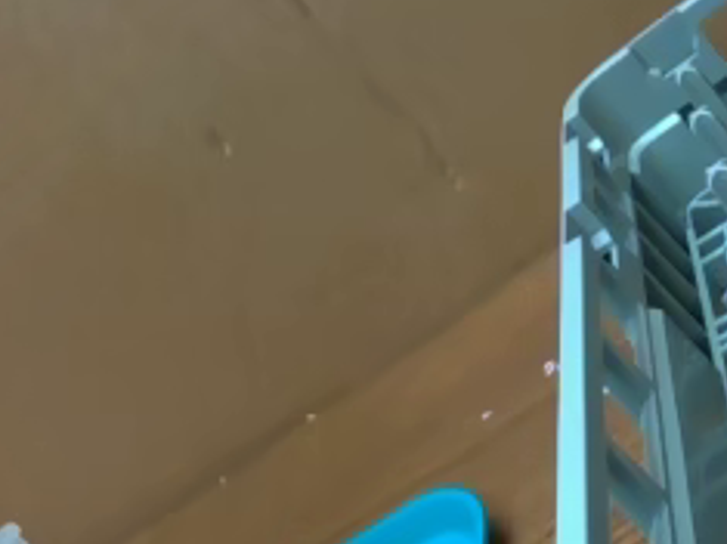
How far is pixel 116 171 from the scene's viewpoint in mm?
675

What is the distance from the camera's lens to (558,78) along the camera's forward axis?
0.600m

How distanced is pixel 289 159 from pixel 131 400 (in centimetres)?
24.0

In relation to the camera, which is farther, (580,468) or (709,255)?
(709,255)

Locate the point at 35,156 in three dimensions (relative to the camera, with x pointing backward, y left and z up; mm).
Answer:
(-679, 213, 76)

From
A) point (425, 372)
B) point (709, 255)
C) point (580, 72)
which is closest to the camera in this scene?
point (709, 255)

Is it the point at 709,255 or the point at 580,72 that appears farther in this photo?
the point at 580,72

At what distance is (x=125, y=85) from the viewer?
0.644 metres

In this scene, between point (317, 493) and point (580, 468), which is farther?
point (317, 493)

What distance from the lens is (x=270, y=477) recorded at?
721 mm

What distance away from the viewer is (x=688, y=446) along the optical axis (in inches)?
12.47

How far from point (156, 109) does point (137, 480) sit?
0.314 meters

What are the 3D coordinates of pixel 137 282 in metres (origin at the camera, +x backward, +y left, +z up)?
(-0.716, 0.155, -0.007)

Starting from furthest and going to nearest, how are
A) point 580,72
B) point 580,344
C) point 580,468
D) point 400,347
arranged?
point 400,347
point 580,72
point 580,344
point 580,468

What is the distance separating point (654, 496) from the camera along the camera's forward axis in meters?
0.278

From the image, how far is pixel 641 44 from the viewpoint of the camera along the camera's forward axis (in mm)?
485

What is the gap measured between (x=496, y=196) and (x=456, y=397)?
13.7 cm

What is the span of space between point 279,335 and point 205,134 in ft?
0.508

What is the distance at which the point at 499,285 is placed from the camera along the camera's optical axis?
2.191ft

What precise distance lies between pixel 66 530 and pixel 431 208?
16.87 inches

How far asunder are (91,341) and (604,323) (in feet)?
1.619

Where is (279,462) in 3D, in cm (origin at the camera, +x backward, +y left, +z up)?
(-72.7, 5.8, -13.6)

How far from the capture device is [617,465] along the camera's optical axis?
0.274 meters
